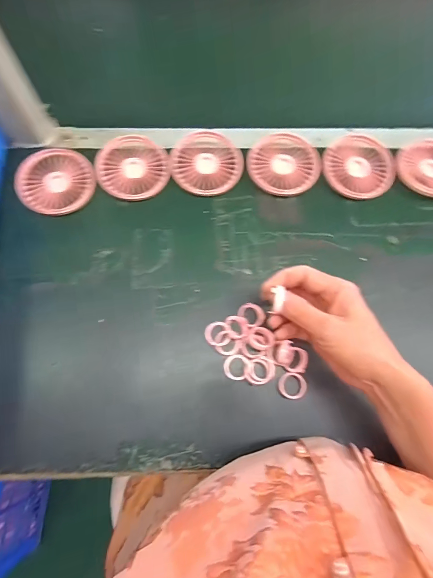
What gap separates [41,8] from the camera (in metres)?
0.676

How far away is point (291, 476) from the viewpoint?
23.8cm

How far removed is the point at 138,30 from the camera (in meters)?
0.778

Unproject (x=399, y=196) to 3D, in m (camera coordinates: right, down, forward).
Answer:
(0.243, -0.124, 0.426)

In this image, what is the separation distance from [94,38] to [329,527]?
0.989m

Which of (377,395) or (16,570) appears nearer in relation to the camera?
(377,395)

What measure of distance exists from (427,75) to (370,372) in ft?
5.098

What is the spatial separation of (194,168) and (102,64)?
1.958 feet

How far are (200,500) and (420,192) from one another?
42.7cm

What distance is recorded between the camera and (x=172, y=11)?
2.545 ft

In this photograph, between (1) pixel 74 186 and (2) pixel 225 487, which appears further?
(1) pixel 74 186

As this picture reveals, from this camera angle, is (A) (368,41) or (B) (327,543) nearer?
(B) (327,543)

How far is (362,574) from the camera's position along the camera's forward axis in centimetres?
17.2

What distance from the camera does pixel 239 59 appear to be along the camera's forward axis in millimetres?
851

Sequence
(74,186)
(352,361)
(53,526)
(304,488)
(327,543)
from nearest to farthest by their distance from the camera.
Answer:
(327,543) → (304,488) → (352,361) → (74,186) → (53,526)

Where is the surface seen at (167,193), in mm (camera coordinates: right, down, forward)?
(-63, -124, 414)

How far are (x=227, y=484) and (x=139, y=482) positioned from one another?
22.6cm

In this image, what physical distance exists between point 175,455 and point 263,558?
0.175 m

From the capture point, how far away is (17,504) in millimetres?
765

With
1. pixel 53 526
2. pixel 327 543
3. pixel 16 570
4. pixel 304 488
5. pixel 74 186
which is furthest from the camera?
pixel 53 526

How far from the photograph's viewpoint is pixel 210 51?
0.841m

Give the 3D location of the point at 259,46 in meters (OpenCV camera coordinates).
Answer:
(0.111, -0.628, 0.829)

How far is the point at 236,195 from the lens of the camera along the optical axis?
16.53 inches
